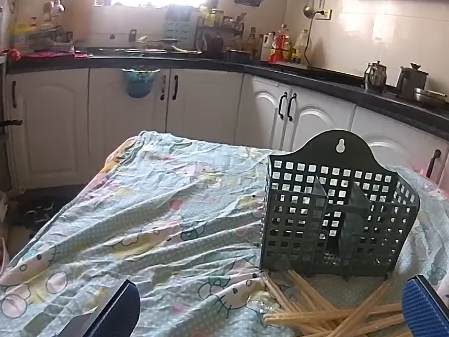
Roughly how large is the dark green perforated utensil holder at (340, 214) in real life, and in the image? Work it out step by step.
True size: about 17.5 cm
Opposite edges: (336, 274), (348, 132)
Size in the image = sqrt((348 - 336)^2 + (274 - 132)^2) = 143 px
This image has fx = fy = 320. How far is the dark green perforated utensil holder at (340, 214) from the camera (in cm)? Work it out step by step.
Distance = focal length * true size / size in the image = 320 * 17.5 / 143 = 39.2 cm
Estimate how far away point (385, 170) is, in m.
0.402
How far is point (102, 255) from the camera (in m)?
0.345
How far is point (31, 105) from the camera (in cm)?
115.7
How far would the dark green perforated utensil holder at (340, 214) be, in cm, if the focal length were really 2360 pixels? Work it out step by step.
Distance = focal length * true size / size in the image = 2360 * 17.5 / 143 = 288.8 cm
